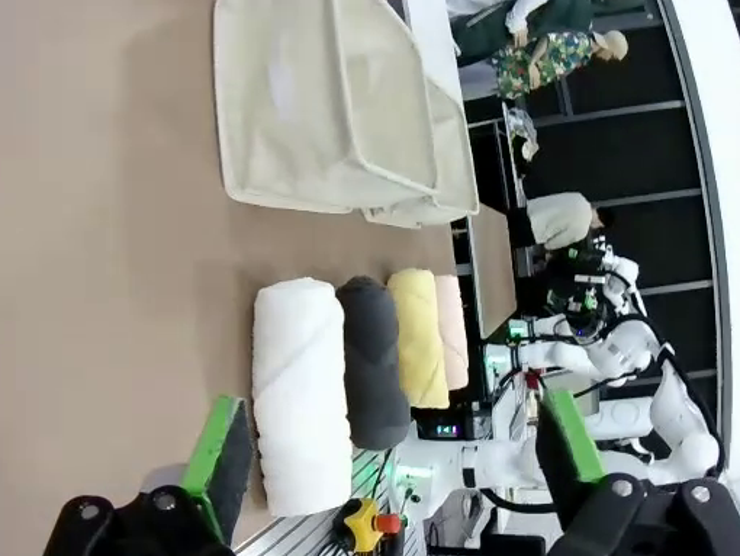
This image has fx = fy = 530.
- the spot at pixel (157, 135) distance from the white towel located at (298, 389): 24.1 centimetres
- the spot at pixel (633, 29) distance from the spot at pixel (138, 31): 439.4 centimetres
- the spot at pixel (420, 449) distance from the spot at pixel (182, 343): 83.7 centimetres
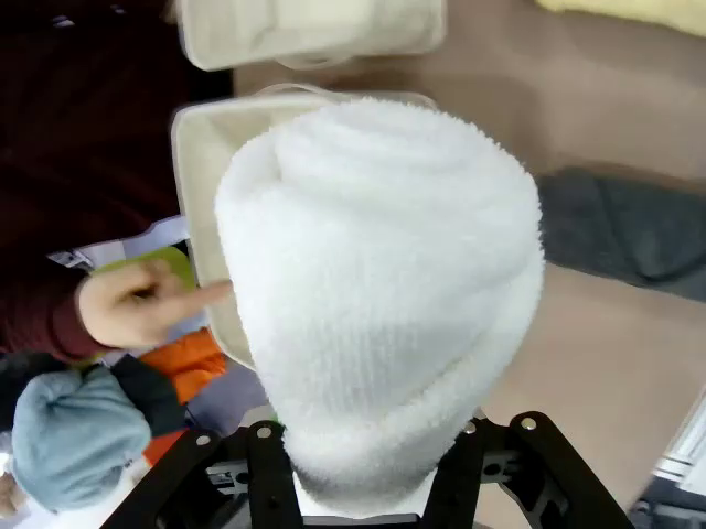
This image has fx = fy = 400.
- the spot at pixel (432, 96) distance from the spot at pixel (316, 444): 32.9 centimetres
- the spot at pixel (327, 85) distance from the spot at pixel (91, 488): 160.6 centimetres
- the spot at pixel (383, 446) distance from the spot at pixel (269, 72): 45.2 centimetres
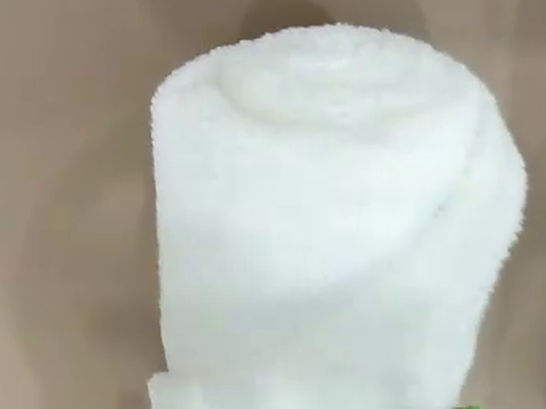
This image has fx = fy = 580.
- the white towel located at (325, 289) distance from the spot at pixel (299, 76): 4.0 centimetres
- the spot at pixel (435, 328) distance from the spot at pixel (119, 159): 9.7 centimetres
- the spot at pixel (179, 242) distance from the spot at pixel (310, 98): 3.8 centimetres
